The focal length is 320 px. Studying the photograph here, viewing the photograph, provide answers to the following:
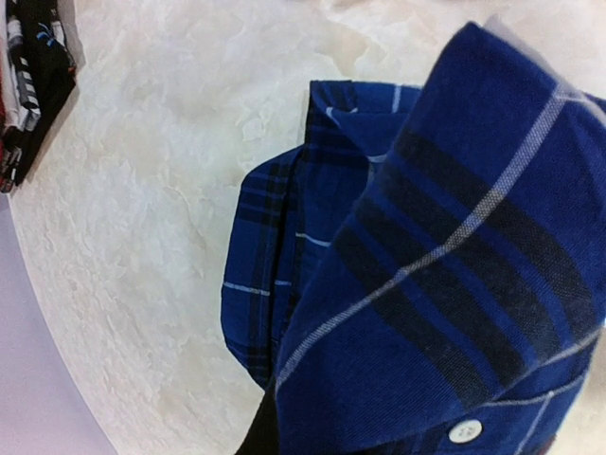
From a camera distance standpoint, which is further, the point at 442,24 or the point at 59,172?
the point at 59,172

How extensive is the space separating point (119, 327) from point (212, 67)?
0.869 feet

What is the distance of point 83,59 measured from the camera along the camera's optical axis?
257 millimetres

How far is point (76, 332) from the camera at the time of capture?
1.072 feet

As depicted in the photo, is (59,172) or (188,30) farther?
(59,172)

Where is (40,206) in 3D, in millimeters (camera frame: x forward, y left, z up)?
(317, 331, 21)

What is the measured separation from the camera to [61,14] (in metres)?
0.27

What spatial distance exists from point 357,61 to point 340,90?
0.03 meters

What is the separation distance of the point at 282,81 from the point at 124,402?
39.4 cm

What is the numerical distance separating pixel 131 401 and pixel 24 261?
270 millimetres

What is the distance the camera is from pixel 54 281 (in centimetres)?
32.7

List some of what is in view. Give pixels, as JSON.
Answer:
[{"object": "plaid shirt", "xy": [454, 237]}]

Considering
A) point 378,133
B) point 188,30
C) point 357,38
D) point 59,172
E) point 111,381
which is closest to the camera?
point 378,133

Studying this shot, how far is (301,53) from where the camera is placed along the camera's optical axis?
7.32 inches

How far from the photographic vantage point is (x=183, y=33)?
21.3 cm

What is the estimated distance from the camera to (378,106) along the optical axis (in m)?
0.16

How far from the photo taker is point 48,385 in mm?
336

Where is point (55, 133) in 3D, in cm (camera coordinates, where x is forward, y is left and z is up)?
(28.7, 28.2, 10.2)
